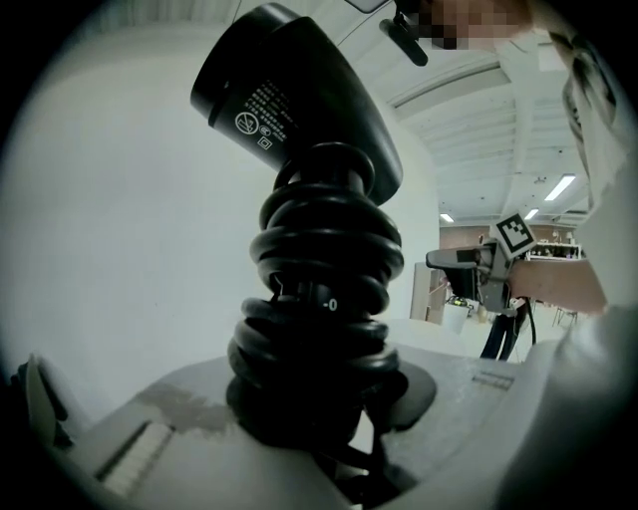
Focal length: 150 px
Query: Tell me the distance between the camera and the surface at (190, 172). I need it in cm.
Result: 35.6cm
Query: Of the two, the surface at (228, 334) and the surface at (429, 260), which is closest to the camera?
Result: the surface at (429, 260)
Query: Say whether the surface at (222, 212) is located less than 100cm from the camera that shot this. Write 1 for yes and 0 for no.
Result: 1
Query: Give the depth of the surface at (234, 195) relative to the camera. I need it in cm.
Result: 44.4cm
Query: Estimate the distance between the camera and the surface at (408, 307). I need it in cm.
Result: 117.7cm
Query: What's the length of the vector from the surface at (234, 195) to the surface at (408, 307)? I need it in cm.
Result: 144.4cm
